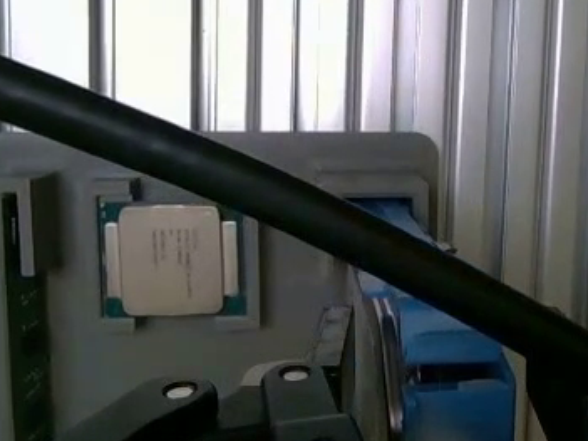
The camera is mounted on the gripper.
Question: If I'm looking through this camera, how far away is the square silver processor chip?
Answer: 9.6 in

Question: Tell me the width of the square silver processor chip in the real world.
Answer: 1.5 in

